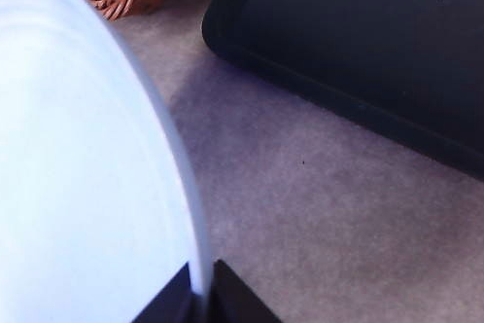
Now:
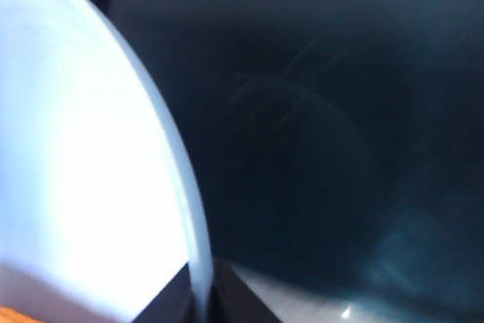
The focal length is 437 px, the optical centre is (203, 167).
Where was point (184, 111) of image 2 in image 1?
[375, 2]
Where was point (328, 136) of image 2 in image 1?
out of view
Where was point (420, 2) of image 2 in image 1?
out of view
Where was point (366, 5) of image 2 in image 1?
out of view
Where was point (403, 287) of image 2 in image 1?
out of view
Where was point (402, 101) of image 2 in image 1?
out of view
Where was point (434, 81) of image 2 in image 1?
out of view
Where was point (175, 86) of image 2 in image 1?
out of view
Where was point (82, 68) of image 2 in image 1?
out of view
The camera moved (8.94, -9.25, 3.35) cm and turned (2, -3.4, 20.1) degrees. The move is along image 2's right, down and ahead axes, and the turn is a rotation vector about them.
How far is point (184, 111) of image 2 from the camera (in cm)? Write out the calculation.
Match in image 1: (375, 2)
Lens distortion: small
Without the rotation = (375, 2) rotated by (-2, 3.4, -20.1) degrees = (337, -38)
Disparity in x = 337 - 184 = 153 px
Pixels from centre = 337 - 203 = 134 px
Depth = (focal length · move right - pixels from centre · move ahead) / disparity = (437 · 8.94 - 134 · 3.35) / 153 = (3906.78 - 448.9) / 153 = 3457.88 / 153 = 22.6 cm
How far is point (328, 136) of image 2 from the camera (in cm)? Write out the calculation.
Match in image 1: out of view, so can't triangulate
Depth ≈ 18.7 cm
